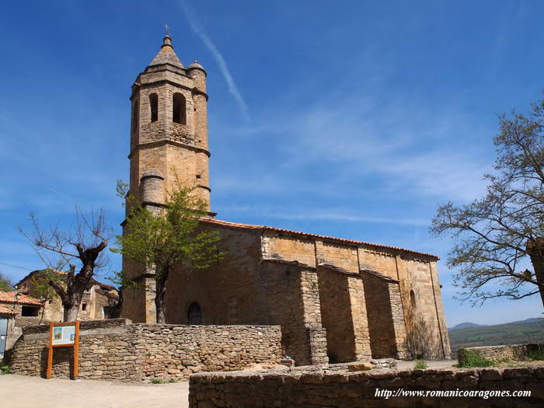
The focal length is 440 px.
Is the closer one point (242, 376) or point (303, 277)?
point (242, 376)

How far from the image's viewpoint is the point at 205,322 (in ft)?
65.2

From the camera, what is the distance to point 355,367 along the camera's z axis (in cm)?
777

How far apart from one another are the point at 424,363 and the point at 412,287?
10.7 meters

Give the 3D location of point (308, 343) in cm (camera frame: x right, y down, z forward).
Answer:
(124, 479, 1498)

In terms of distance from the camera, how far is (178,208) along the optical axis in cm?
2012

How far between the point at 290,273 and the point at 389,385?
11.5m

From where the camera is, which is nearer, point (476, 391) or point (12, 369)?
point (476, 391)

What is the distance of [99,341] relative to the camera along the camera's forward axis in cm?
1330

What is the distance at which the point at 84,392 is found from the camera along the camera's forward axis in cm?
1140

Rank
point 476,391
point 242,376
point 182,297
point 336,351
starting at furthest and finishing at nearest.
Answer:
point 182,297, point 336,351, point 242,376, point 476,391

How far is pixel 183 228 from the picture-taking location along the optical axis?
63.2 ft

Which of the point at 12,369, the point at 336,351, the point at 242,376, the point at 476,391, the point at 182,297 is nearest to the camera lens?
the point at 476,391

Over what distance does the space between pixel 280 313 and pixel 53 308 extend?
95.8 feet

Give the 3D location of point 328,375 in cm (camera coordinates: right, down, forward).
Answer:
(72, 219, 559)

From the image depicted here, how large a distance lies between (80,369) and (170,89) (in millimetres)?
16488

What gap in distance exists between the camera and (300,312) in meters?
15.6

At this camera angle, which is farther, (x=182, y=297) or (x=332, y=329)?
(x=182, y=297)

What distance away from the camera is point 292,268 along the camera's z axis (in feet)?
53.6

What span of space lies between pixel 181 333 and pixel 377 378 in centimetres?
1008

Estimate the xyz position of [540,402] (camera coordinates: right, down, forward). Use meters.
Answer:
(2.42, 1.79, 3.93)

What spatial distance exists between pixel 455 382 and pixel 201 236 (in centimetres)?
1559

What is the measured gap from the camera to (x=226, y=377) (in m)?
7.25
